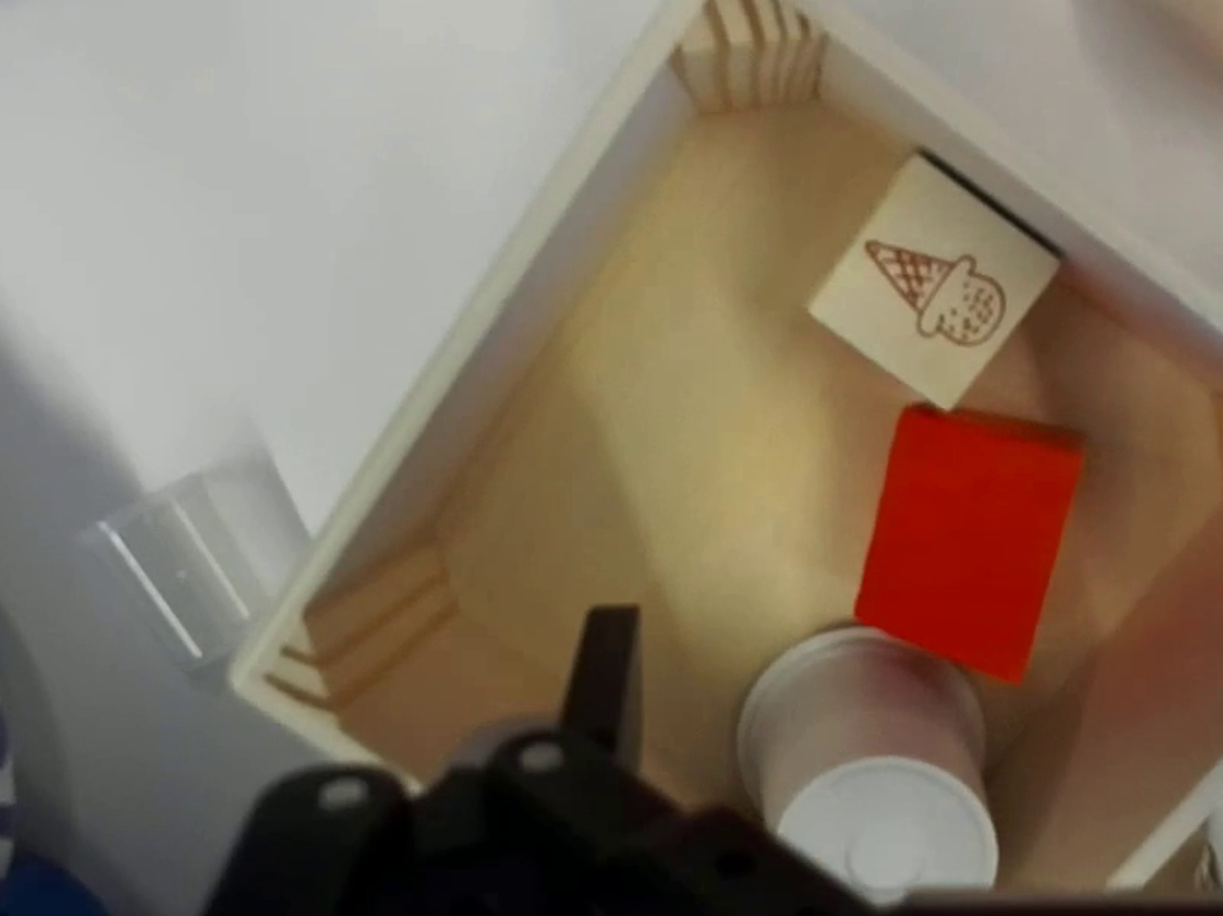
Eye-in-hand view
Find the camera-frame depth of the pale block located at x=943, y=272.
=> ~182mm.
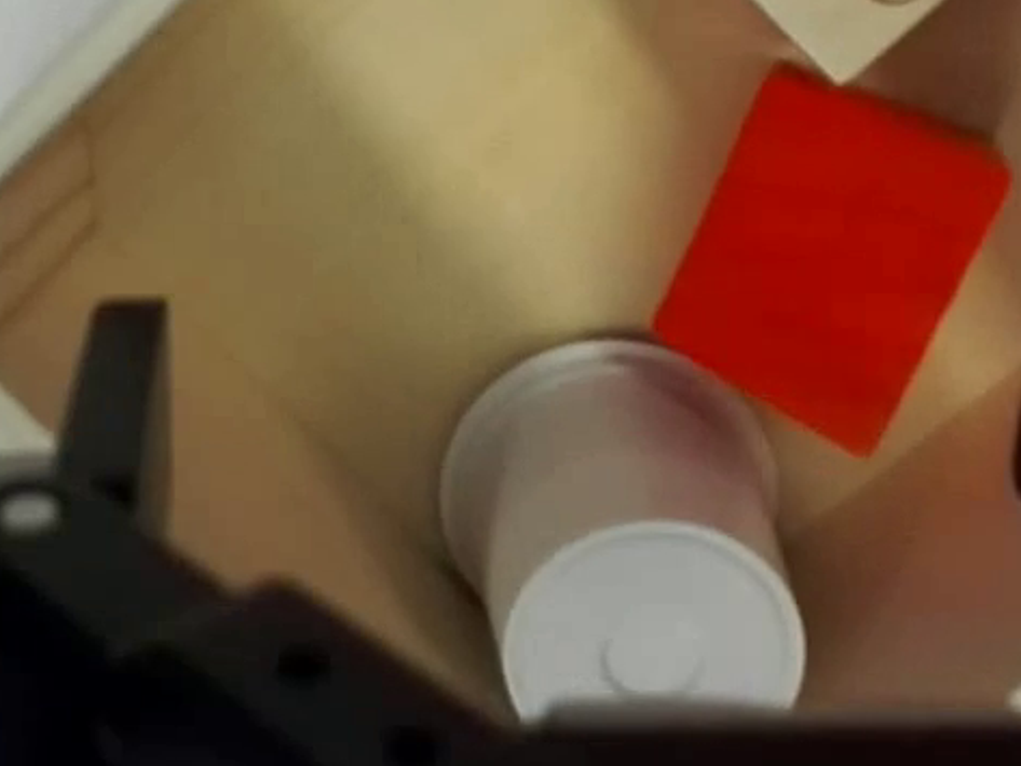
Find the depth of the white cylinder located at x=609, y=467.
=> ~211mm.
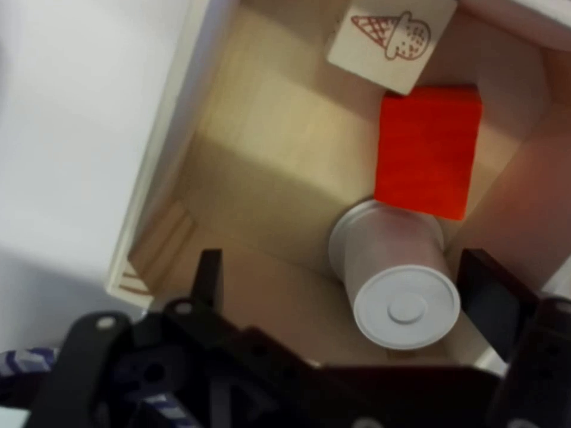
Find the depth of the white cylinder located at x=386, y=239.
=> ~171mm.
